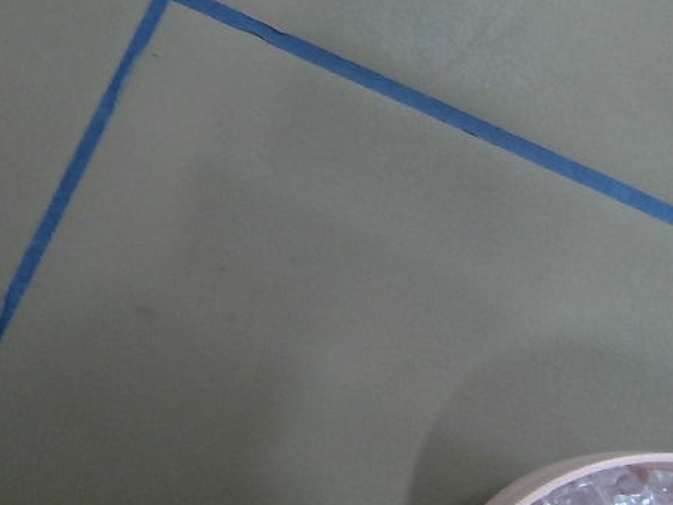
The spot at (79,2) has a depth from the camera of 0.385 meters.
The camera depth at the spot at (447,396) is 0.385 meters.
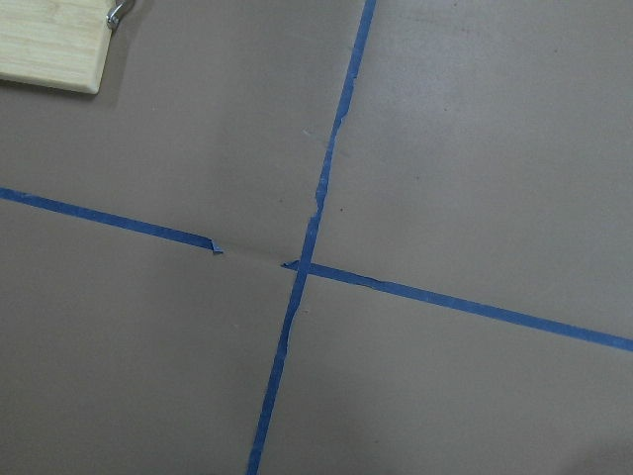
The spot at (471,379) has a depth from the camera of 0.396 meters.
The camera depth at the spot at (34,195) is 0.416 meters.
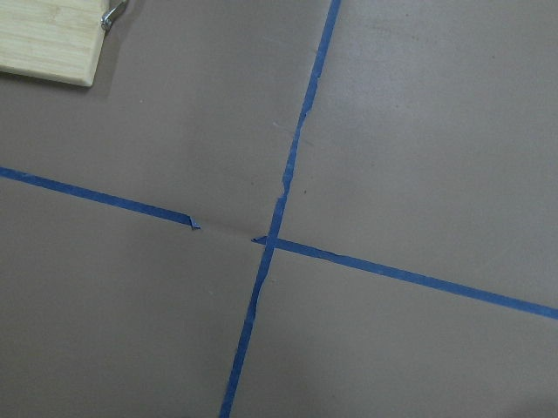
The spot at (37,72) has a depth from the camera of 0.409 meters.
The camera depth at the spot at (345,268) is 0.404 meters.
